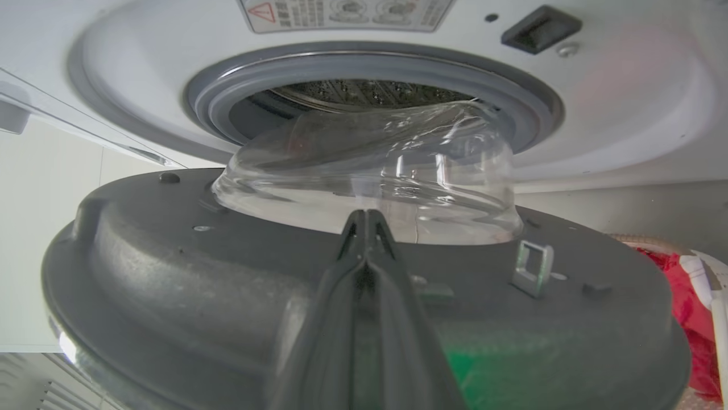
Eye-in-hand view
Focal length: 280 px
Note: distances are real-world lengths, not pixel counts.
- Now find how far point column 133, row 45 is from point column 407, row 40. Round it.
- 6 inches
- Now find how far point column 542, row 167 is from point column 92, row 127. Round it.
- 19 inches
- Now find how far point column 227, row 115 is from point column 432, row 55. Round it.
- 7 inches
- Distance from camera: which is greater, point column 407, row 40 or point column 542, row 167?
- Point column 542, row 167
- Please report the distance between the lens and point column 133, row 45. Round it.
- 6 inches
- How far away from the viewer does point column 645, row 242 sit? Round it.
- 13 inches
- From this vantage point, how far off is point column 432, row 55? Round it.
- 6 inches
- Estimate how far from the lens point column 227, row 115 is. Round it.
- 9 inches
